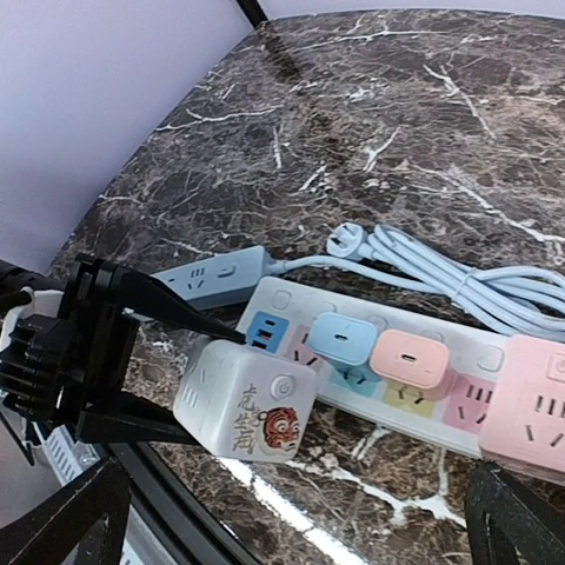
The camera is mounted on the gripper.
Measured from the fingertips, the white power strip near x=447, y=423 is 6.4 inches away.
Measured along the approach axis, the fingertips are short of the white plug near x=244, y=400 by 3.3 inches.
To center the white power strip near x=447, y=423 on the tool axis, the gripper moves 3.6 inches right and 3.4 inches down.
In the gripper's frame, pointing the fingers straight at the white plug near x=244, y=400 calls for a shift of 1.0 inches left and 1.7 inches down.
